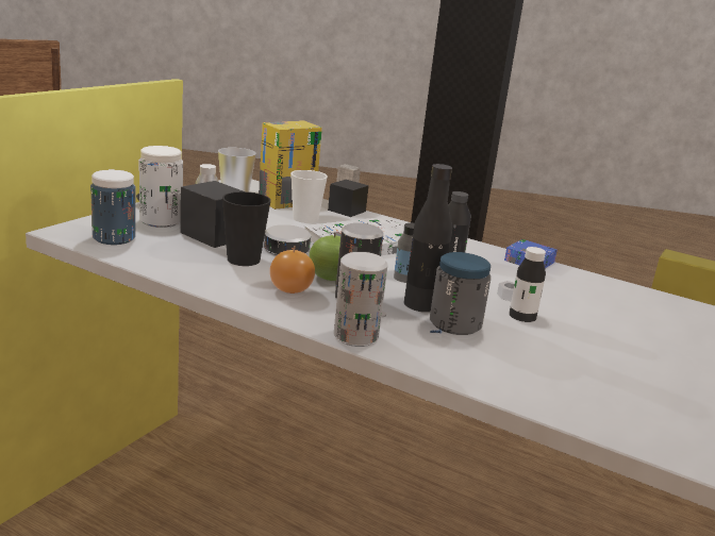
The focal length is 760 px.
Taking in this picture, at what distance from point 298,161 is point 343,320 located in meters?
0.632

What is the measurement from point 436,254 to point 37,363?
1017mm

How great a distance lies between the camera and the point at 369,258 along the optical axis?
3.469 ft

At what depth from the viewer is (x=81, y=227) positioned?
1400 millimetres

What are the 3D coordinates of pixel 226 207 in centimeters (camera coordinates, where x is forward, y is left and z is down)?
(126.9, 22.0, -10.1)

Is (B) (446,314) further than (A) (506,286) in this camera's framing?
No

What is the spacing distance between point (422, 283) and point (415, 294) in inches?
0.91

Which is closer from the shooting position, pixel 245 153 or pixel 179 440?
pixel 245 153

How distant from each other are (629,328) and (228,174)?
0.861m

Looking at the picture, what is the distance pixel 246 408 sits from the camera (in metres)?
2.268

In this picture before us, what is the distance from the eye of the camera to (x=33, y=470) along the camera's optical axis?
1775 millimetres

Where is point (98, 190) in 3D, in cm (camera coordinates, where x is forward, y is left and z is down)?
(129.4, 44.1, -13.1)

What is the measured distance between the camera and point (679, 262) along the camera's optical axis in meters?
2.193

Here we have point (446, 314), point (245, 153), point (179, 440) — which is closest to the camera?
point (446, 314)

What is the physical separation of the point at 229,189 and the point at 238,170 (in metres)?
0.203

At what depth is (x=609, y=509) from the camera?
1.995m

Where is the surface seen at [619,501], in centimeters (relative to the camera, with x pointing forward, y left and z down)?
(203.3, -70.8, 63.1)

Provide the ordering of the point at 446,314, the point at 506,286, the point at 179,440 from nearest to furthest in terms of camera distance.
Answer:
the point at 446,314 → the point at 506,286 → the point at 179,440

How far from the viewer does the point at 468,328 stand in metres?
1.131

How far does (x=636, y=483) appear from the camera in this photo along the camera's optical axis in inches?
83.30

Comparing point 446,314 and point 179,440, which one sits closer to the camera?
point 446,314

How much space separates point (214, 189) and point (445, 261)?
496mm

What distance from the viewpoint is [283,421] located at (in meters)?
2.226
